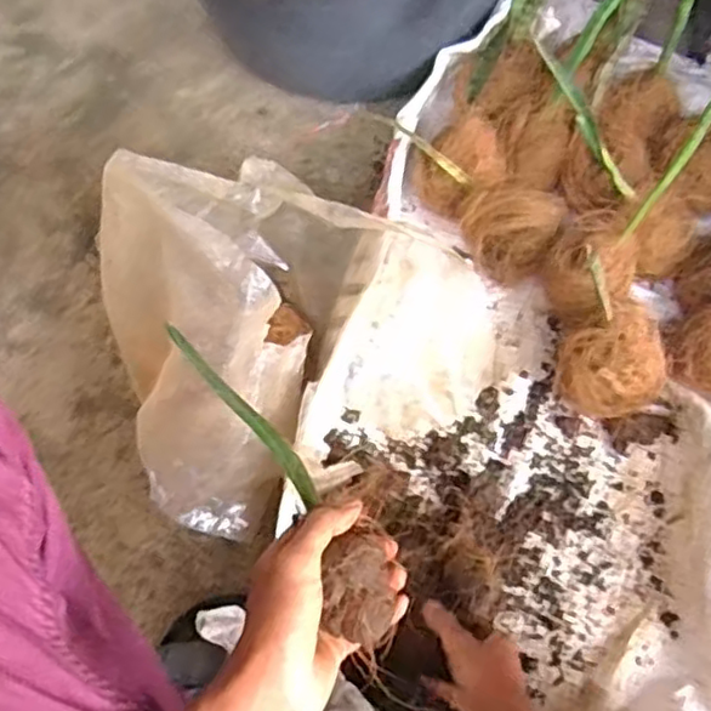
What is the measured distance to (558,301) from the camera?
0.74m

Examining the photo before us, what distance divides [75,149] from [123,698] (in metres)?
0.69

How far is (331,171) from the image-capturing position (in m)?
0.86

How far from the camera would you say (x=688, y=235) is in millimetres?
727

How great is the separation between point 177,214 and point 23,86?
46.1 cm

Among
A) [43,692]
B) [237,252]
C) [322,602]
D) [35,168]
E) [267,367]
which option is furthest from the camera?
[35,168]

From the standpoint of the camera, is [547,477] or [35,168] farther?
[35,168]

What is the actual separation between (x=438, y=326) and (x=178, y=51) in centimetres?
49.4

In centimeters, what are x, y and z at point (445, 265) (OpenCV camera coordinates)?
(8.5, -8.5, 70.7)

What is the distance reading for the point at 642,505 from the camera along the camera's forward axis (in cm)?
72.4

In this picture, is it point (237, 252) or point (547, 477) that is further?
point (547, 477)

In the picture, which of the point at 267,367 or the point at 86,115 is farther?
the point at 86,115

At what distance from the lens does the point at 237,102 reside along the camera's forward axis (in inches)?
35.18

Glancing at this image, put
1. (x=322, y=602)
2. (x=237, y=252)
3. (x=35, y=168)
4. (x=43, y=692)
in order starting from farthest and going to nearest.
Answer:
(x=35, y=168), (x=237, y=252), (x=322, y=602), (x=43, y=692)

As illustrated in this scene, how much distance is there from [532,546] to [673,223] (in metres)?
0.34

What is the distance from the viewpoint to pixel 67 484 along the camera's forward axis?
79.6 centimetres

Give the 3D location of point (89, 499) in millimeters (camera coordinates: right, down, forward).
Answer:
(-279, 151, 787)

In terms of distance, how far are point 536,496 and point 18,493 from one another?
505 mm

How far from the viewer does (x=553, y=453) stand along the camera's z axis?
0.75 metres

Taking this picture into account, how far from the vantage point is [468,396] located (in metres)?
0.75

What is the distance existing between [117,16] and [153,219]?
0.46 meters

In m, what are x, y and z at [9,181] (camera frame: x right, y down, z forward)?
(-0.409, -0.206, 0.886)

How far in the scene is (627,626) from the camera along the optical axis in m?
0.69
